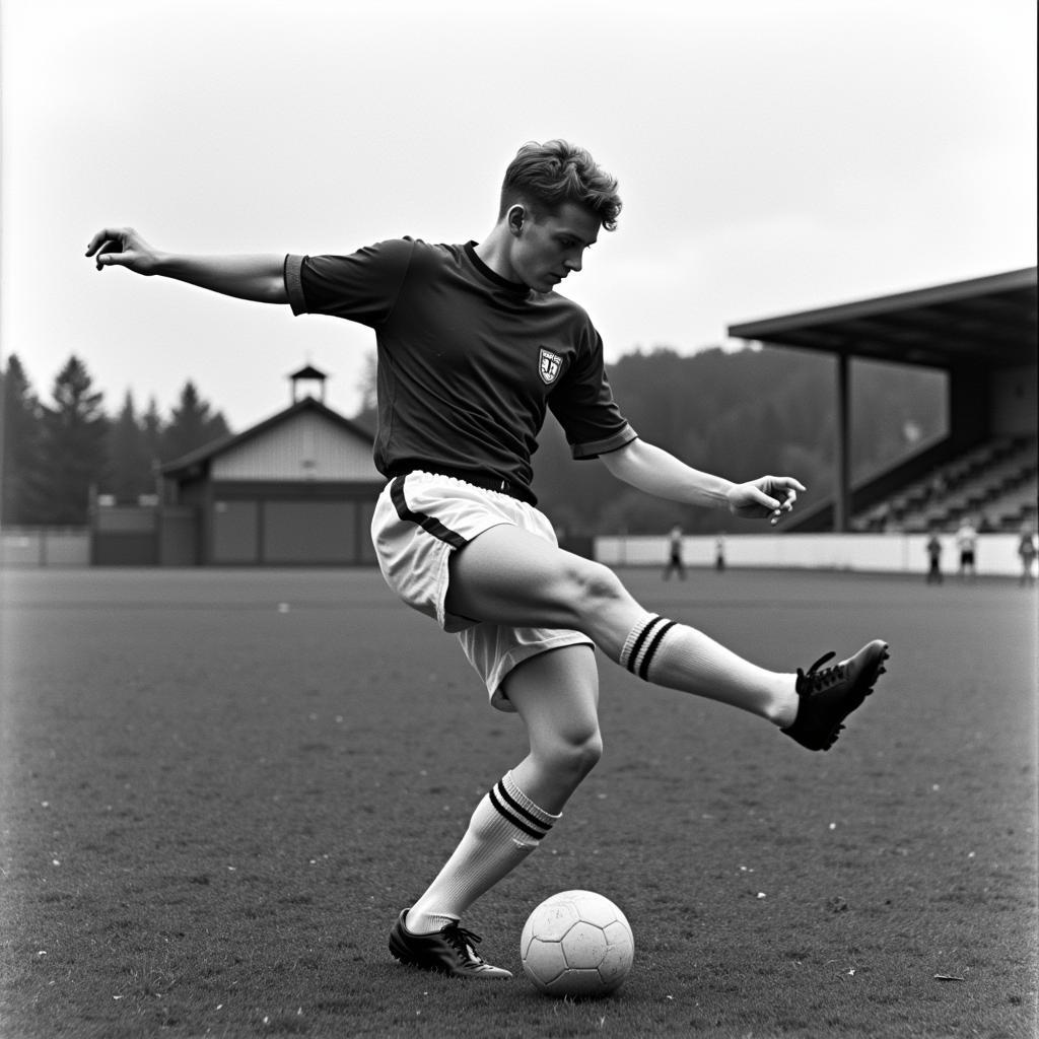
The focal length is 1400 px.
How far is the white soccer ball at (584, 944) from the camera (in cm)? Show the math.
Endpoints: (520, 944), (635, 944)
True size ~ 31.4 cm
Size in pixels = 635 - 520 = 115 px
Depth = focal length * true size / size in pixels = 1400 * 31.4 / 115 = 382.3 cm
